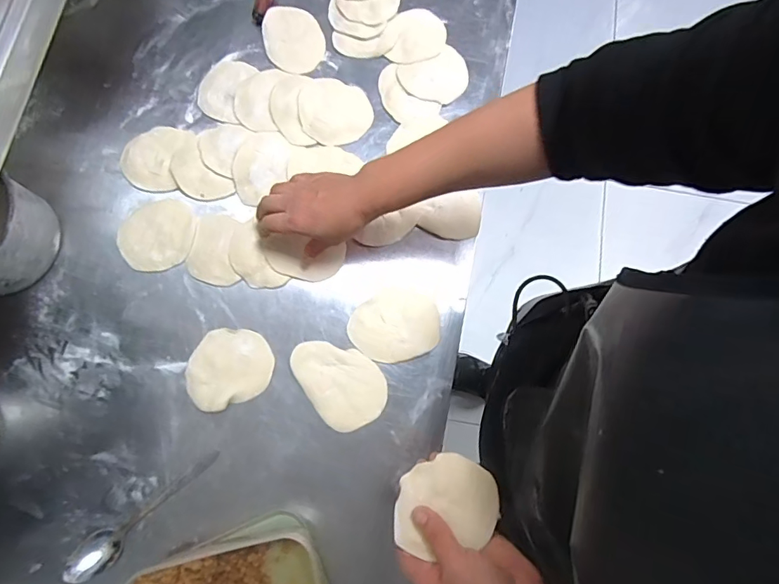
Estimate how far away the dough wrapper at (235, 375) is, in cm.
58.3
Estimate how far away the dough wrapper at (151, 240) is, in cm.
62.3
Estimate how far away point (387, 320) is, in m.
0.592
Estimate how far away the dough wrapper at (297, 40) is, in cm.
69.9
